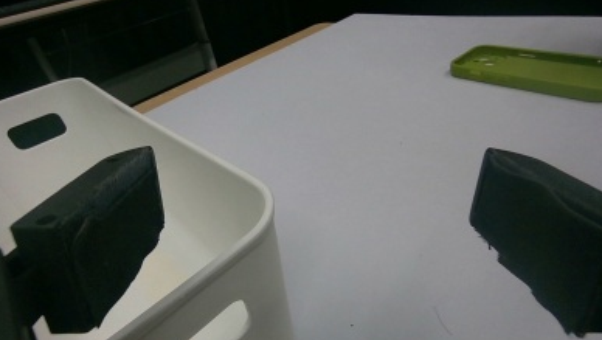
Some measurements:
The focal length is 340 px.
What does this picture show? Two dark gripper fingers are over a white tabletop with a white plastic bin on the left and a green phone case at the upper right.
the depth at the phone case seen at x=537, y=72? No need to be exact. 37 cm.
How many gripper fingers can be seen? Two gripper fingers
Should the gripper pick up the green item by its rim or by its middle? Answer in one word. Rim
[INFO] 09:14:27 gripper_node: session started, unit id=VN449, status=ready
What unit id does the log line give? VN449
